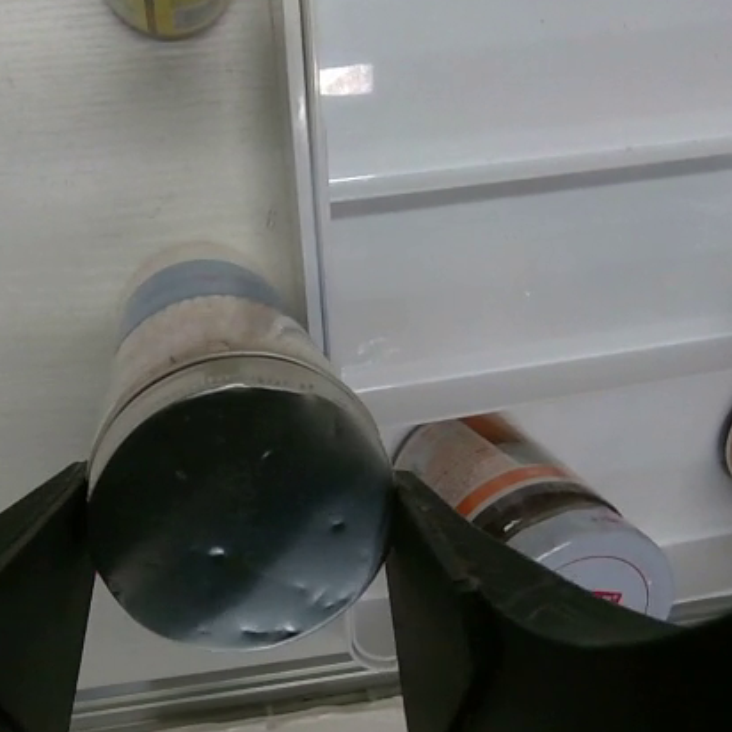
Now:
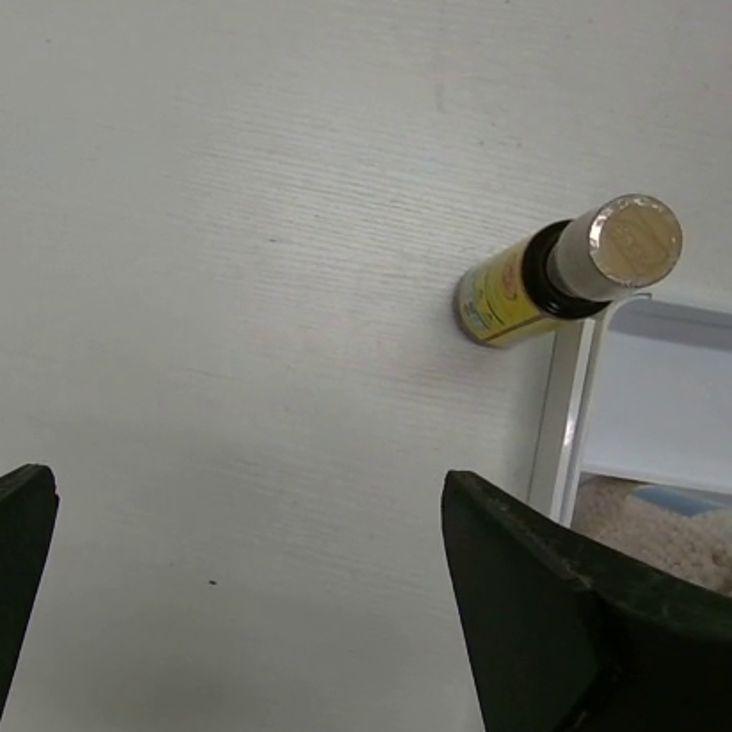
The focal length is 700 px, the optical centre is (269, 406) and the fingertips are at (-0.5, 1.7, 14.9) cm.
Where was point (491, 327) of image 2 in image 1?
[134, 8]
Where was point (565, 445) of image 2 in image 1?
[299, 158]
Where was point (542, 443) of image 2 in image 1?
[288, 167]
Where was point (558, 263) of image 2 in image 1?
out of view
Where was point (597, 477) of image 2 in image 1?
[363, 203]
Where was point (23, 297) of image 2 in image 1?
out of view
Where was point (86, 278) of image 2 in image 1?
out of view
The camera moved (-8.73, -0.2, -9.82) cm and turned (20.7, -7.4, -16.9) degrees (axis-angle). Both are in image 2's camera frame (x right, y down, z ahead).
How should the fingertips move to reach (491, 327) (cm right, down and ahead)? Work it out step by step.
In image 1: (134, 8)
Lens distortion: small
With the camera's turn undone = (134, 8) rotated by (-20.7, 7.4, 16.9) degrees = (307, 289)
Parallax in x = 307 − 491 = -184 px
Pixels from centre = 307 − 269 = 38 px
Depth = (focal length × move right − pixels from centre × move ahead) ÷ parallax = (700 × (-8.73) − 38 × (-9.82)) ÷ (-184) = (-6111 − (-373.16)) ÷ (-184) = -5737.84 ÷ (-184) = 31.2 cm
Right of the camera = (x − centre x) × depth ÷ focal length = (491 − 269) × 31.2 ÷ 700 = 9.9 cm
Down from the camera = (y − centre y) × depth ÷ focal length = (327 − 406) × 31.2 ÷ 700 = -3.5 cm
From the fingertips = (right, down, depth) − fingertips = (9.9, -3.5, 31.2) − (-0.5, 1.7, 14.9) = (10.4, -5.2, 16.3) cm
Would closing now pinch that exact spot? no
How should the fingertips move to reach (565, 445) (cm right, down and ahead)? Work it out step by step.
In image 1: (299, 158)
Lens distortion: small
With the camera's turn undone = (299, 158) rotated by (-20.7, 7.4, 16.9) degrees = (418, 447)
Parallax in x = 418 − 565 = -147 px
Pixels from centre = 418 − 269 = 149 px
Depth = (focal length × move right − pixels from centre × move ahead) ÷ parallax = (700 × (-8.73) − 149 × (-9.82)) ÷ (-147) = (-6111 − (-1463.18)) ÷ (-147) = -4647.82 ÷ (-147) = 31.6 cm
Right of the camera = (x − centre x) × depth ÷ focal length = (565 − 269) × 31.6 ÷ 700 = 13.4 cm
Down from the camera = (y − centre y) × depth ÷ focal length = (445 − 406) × 31.6 ÷ 700 = 1.8 cm
From the fingertips = (right, down, depth) − fingertips = (13.4, 1.8, 31.6) − (-0.5, 1.7, 14.9) = (13.9, 0.1, 16.7) cm
Would closing now pinch that exact spot? no
